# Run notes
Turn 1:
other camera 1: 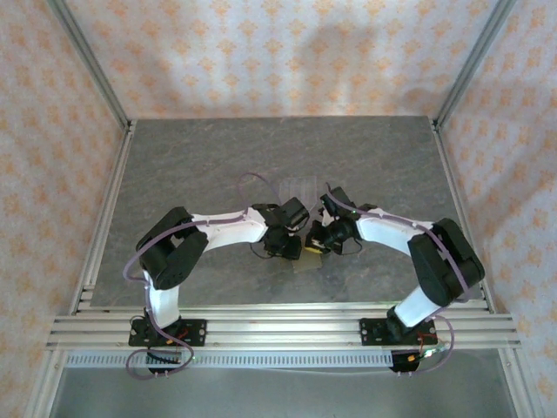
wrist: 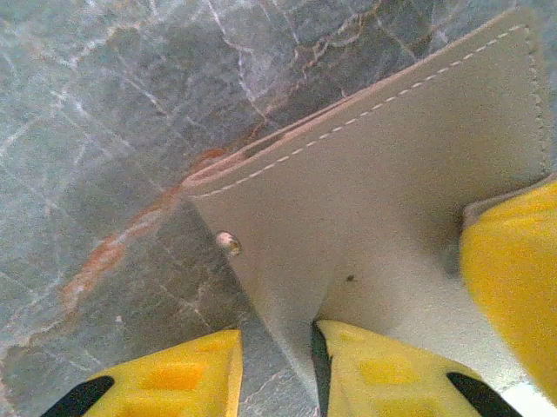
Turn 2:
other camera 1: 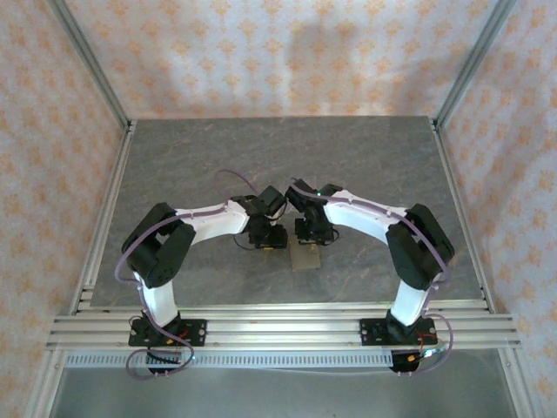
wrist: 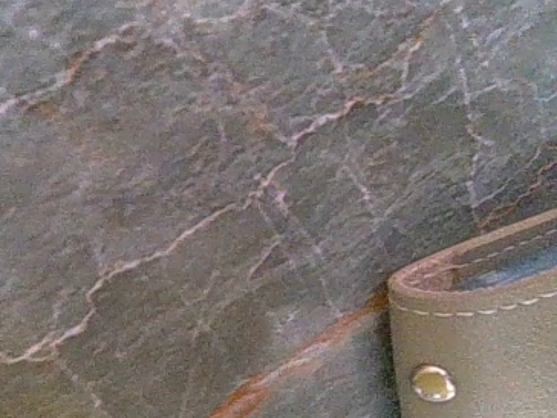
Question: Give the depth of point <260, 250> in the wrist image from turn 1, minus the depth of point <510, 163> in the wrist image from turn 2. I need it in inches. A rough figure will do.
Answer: -1 in

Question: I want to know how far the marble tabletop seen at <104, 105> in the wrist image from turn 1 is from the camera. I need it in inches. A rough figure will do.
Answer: 3 in

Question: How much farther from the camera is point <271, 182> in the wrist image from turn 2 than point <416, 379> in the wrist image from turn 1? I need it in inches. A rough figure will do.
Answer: 1 in

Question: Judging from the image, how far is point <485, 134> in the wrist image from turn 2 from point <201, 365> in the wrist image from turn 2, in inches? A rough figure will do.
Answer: 2 in

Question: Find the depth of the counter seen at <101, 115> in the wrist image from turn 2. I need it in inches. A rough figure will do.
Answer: 3 in

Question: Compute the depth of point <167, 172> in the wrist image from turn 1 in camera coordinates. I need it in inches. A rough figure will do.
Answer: 3 in

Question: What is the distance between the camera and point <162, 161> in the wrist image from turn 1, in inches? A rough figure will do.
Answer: 3 in

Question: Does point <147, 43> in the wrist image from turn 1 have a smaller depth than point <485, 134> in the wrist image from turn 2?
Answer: yes

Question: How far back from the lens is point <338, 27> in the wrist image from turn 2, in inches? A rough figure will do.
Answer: 3 in

